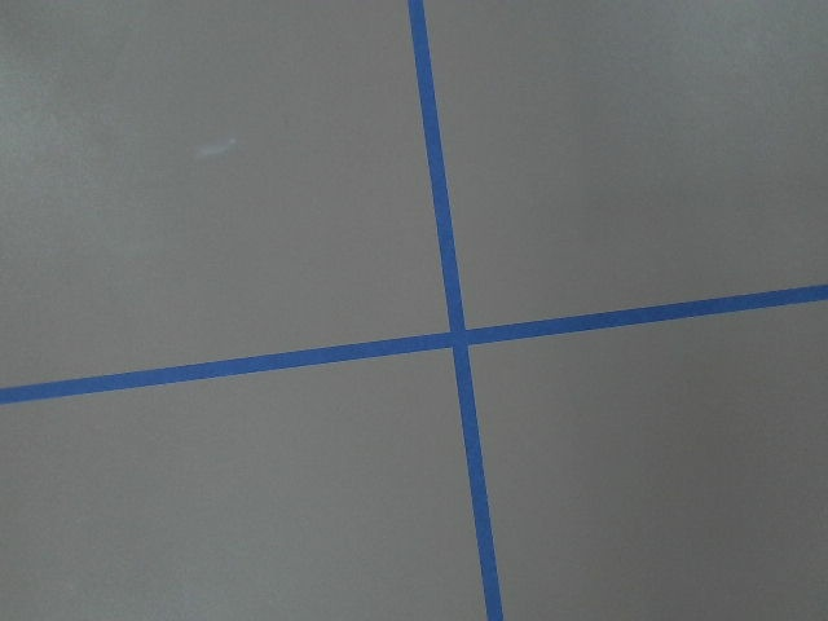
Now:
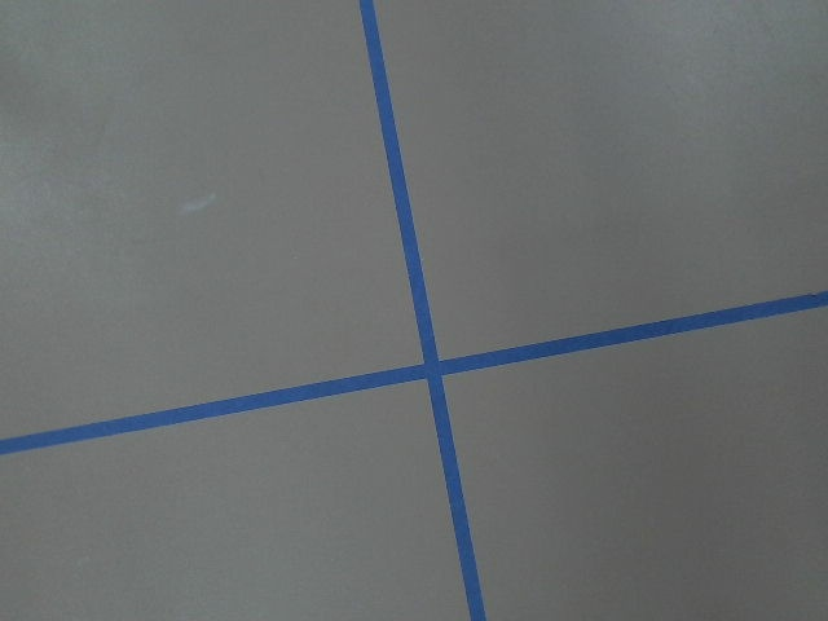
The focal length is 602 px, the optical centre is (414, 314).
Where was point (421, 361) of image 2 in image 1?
[447, 329]
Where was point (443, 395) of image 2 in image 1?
[468, 365]
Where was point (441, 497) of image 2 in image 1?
[461, 471]
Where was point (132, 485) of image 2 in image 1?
[135, 444]
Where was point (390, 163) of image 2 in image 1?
[424, 116]
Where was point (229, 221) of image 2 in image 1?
[249, 169]
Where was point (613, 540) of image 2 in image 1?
[637, 524]
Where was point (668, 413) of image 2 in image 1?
[701, 396]
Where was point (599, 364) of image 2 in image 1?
[633, 341]
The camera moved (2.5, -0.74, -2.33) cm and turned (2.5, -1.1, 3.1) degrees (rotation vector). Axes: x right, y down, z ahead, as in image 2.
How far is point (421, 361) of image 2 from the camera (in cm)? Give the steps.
Match in image 1: (447, 329)
Lens distortion: small
Corrected for the turn = (447, 329) rotated by (-2.5, 1.1, -3.1) degrees = (460, 353)
Shift in x = 460 - 421 = 39 px
Pixels from centre = 460 - 414 = 46 px
Depth = (focal length * move right - pixels from centre * move ahead) / shift = (602 * 2.5 - 46 * (-2.33)) / 39 = (1505 - (-107.18)) / 39 = 1612.18 / 39 = 41.3 cm
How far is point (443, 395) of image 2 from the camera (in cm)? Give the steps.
Match in image 1: (468, 365)
Lens distortion: small
Corrected for the turn = (468, 365) rotated by (-2.5, 1.1, -3.1) degrees = (483, 388)
Shift in x = 483 - 443 = 40 px
Pixels from centre = 483 - 414 = 69 px
Depth = (focal length * move right - pixels from centre * move ahead) / shift = (602 * 2.5 - 69 * (-2.33)) / 40 = (1505 - (-160.77)) / 40 = 1665.77 / 40 = 41.6 cm
